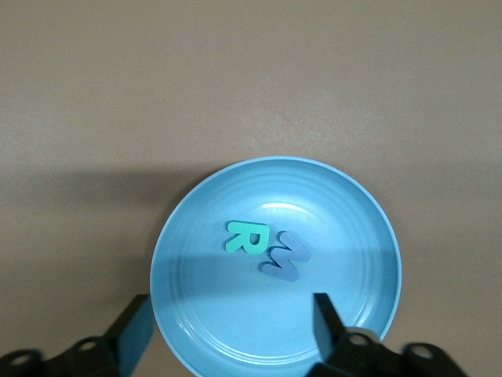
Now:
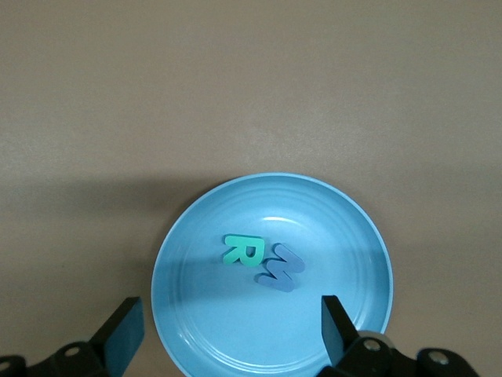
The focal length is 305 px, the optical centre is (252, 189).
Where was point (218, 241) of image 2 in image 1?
[221, 228]
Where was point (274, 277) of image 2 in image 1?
[279, 266]
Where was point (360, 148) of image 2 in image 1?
[371, 134]
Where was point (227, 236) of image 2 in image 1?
[230, 223]
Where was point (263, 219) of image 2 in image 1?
[268, 205]
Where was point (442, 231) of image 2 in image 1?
[452, 221]
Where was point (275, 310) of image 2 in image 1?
[279, 300]
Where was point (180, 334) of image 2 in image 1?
[179, 324]
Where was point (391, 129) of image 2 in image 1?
[404, 114]
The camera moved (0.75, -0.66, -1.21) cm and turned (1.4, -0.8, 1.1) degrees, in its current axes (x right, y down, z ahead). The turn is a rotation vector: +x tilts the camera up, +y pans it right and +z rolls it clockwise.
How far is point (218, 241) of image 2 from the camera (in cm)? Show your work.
Match in image 1: (221, 228)
Lens distortion: small
With the camera's turn undone = (221, 228) rotated by (-1.4, 0.8, -1.1) degrees = (226, 236)
Shift in x = 226 - 218 = 8 px, too small to triangulate
Estimated depth: about 26.0 cm
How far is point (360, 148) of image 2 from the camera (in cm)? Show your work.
Match in image 1: (371, 134)
Lens distortion: small
With the camera's turn undone = (371, 134) rotated by (-1.4, 0.8, -1.1) degrees = (374, 139)
Shift in x = 374 - 360 = 14 px
Pixels from centre = 374 - 252 = 122 px
Depth = (focal length * move right - pixels from centre * move ahead) / shift = (305 * 0.75 - 122 * (-1.21)) / 14 = (228.75 - (-147.62)) / 14 = 376.37 / 14 = 26.9 cm
